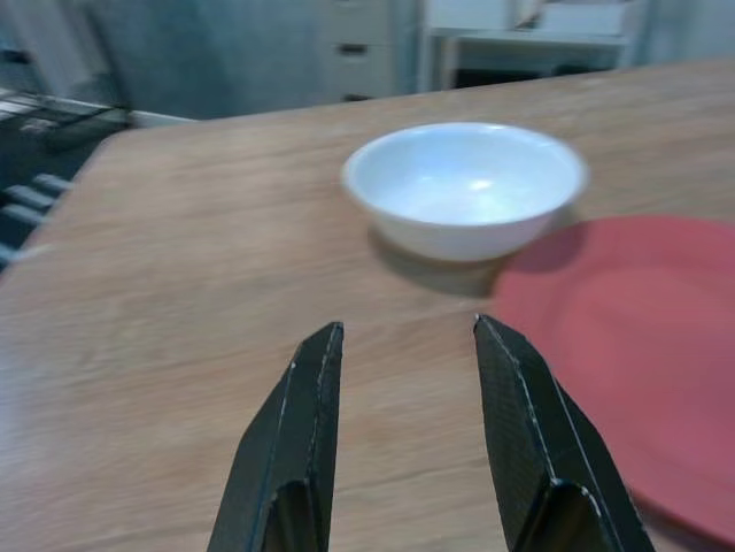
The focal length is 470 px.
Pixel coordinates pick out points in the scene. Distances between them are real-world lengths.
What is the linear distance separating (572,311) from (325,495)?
0.730 ft

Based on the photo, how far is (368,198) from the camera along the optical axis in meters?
0.331

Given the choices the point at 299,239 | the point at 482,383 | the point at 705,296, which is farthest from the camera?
the point at 299,239

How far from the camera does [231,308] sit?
29.4 centimetres

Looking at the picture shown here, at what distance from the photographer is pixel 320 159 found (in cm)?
47.1

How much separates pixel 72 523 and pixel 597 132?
0.509 meters

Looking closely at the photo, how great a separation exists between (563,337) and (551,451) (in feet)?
0.612

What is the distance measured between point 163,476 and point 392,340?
126mm

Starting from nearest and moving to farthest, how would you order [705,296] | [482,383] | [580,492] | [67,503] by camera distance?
[580,492], [482,383], [67,503], [705,296]

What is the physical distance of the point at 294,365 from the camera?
8.6cm

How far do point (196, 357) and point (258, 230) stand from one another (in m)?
0.133

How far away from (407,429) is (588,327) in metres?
0.112

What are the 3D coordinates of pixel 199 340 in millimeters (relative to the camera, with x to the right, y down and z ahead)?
(-100, 38, 272)

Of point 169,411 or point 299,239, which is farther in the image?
point 299,239

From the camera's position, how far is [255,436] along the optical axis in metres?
0.072

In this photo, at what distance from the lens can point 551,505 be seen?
2.55 inches

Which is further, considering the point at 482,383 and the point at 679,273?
the point at 679,273

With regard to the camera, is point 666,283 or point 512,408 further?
point 666,283

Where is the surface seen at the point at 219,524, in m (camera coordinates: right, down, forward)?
(-0.022, 0.036, 0.067)

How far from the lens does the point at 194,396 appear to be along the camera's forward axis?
0.786 ft

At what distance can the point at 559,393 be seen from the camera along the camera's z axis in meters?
0.074

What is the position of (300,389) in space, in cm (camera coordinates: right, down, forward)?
(-1.2, 1.9, 7.7)

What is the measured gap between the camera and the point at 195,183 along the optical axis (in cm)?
45.1
